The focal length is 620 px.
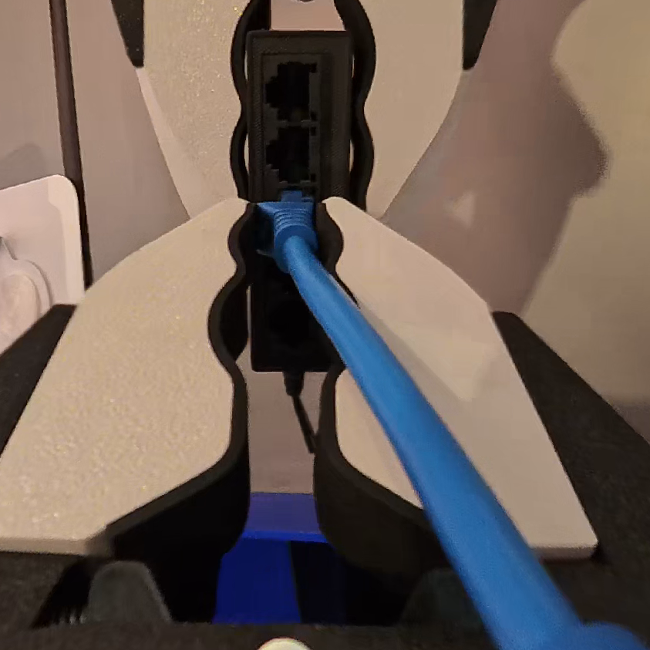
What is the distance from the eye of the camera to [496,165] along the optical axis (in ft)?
1.169

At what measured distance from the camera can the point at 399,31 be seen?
0.135 metres

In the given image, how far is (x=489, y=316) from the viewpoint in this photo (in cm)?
9.7

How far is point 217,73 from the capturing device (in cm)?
13.6

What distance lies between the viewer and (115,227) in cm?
50.5

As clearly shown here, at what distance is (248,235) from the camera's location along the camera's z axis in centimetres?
11.8

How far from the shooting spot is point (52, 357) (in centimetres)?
8.5

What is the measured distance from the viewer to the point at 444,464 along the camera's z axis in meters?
0.064

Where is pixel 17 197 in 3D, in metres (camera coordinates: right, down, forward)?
(-0.291, -0.123, 0.557)

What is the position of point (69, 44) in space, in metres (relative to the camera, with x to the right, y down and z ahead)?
(-0.231, -0.255, 0.516)

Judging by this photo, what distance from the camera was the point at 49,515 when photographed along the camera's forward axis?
6.7 cm

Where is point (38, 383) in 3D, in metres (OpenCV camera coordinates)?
(-0.038, 0.007, 0.081)
